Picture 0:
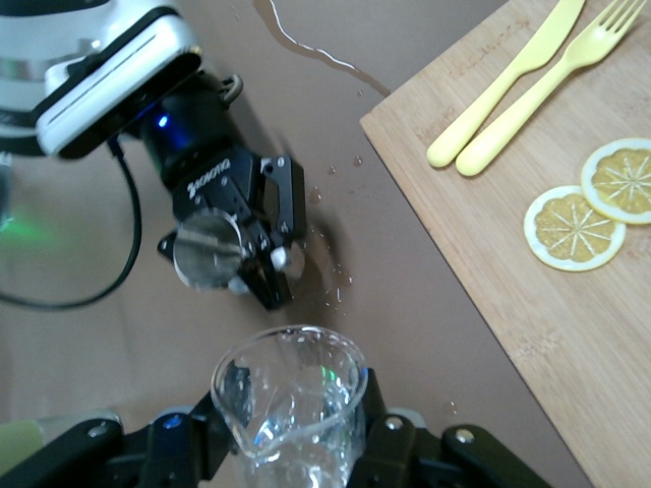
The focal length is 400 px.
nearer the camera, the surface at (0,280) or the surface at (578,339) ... the surface at (578,339)
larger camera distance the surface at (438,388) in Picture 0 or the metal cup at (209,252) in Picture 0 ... the surface at (438,388) in Picture 0
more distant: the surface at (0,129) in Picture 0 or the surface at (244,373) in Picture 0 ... the surface at (0,129) in Picture 0
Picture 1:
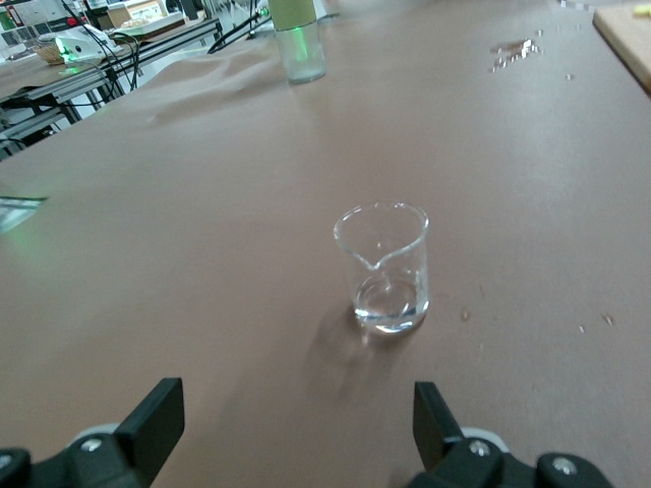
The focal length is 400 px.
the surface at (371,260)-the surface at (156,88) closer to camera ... the surface at (371,260)
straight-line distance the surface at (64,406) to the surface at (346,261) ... 19 cm
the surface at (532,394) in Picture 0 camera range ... 26 cm
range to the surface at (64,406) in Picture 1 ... 22 cm
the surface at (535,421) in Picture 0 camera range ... 26 cm
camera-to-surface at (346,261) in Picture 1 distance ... 27 cm
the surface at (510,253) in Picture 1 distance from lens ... 25 cm
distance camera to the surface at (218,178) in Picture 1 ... 43 cm
